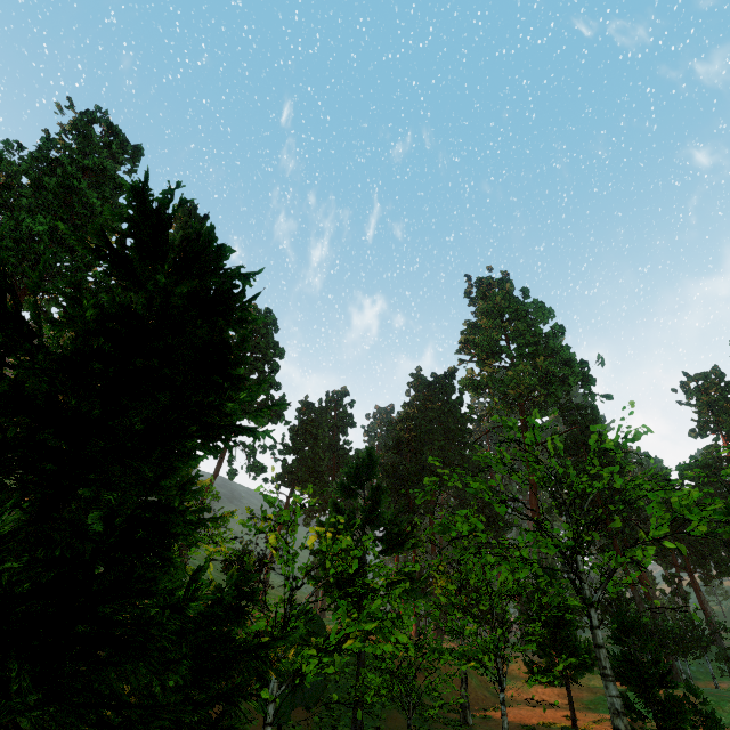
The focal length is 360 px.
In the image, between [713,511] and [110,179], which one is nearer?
[713,511]

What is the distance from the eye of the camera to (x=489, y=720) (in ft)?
76.4

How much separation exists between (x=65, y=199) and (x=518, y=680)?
53268mm

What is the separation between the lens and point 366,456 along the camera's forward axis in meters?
22.9

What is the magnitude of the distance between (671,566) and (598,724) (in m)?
55.7

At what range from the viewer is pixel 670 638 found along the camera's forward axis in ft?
104

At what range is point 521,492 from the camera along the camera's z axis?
63688 mm

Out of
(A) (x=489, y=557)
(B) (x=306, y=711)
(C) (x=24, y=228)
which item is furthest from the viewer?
(C) (x=24, y=228)

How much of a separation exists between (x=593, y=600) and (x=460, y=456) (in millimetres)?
42400

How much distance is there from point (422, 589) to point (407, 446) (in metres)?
33.3

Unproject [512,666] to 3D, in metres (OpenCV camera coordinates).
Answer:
(13.59, 27.77, 33.59)

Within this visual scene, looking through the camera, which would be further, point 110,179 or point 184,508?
point 110,179

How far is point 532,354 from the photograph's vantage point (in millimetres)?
48062

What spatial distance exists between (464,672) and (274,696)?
21352mm

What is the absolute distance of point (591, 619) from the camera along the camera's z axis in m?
13.6

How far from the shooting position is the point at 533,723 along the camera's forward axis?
2298cm

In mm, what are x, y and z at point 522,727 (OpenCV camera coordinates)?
(9535, 21859, 22031)

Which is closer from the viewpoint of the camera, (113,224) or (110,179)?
(110,179)

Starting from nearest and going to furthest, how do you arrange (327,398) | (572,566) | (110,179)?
(572,566) → (110,179) → (327,398)

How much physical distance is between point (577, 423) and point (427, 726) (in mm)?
39351

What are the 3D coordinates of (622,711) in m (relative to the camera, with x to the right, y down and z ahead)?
(8.51, 11.45, 12.07)

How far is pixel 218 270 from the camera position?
491 centimetres

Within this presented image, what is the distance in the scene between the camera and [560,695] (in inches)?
1150
